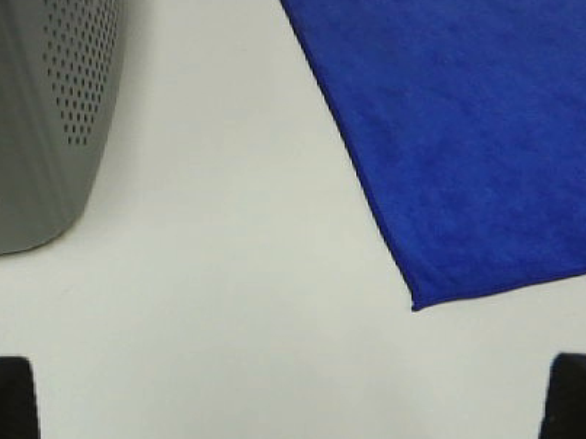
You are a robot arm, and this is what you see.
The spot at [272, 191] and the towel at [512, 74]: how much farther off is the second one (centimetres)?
Subtracting the depth of the spot at [272, 191] from that of the towel at [512, 74] gives 7.4 centimeters.
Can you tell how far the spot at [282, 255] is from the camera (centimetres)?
Seen from the camera, the spot at [282, 255] lies at a depth of 45.5 centimeters.
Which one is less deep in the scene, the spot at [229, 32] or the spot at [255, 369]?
For the spot at [229, 32] versus the spot at [255, 369], closer to the camera is the spot at [255, 369].
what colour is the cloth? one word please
blue
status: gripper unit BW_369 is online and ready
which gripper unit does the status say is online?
BW_369
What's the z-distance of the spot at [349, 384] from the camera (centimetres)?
The depth of the spot at [349, 384] is 39.8 centimeters.
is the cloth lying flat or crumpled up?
lying flat
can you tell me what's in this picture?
a blue cloth lies on a white surface, with part of a grey container with small holes at the upper left and dark gripper tips at the bottom corners.
